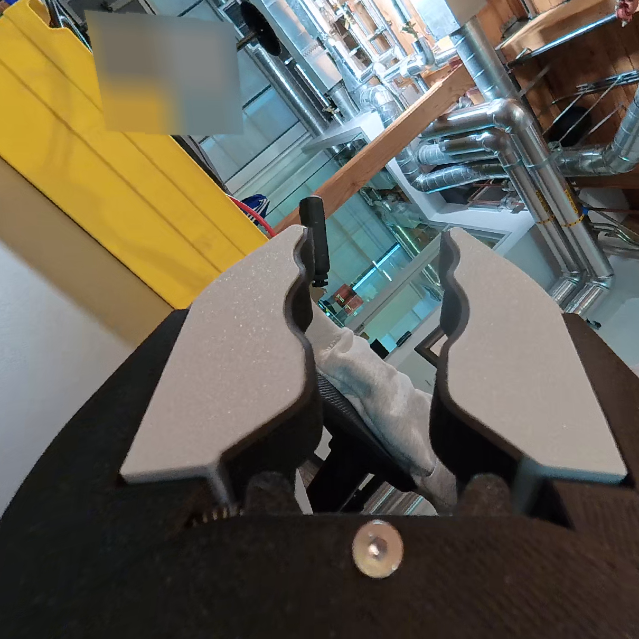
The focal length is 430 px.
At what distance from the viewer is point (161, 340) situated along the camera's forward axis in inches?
3.63

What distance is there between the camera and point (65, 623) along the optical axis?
54 millimetres

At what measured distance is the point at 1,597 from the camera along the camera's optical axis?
61mm

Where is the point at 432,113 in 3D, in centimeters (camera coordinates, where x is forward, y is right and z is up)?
(295.7, 87.5, 158.9)

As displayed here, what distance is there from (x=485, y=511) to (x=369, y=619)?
2.0 cm

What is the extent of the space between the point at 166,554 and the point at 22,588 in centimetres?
1.8

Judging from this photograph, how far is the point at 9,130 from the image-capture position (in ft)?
1.104

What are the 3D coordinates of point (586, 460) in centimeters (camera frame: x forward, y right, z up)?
(6.1, 4.0, -2.0)

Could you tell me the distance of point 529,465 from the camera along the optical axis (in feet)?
0.205

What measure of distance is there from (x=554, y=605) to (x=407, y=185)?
4.810 meters

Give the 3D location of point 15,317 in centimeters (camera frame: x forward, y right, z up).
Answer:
(20.2, -12.4, 0.4)

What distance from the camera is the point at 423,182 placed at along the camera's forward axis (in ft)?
13.641

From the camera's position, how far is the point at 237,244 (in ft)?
1.268

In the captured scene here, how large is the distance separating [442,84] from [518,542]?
3492 millimetres

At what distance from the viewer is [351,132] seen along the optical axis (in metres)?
4.516

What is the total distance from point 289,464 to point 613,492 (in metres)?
0.050

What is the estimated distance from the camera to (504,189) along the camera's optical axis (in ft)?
11.190
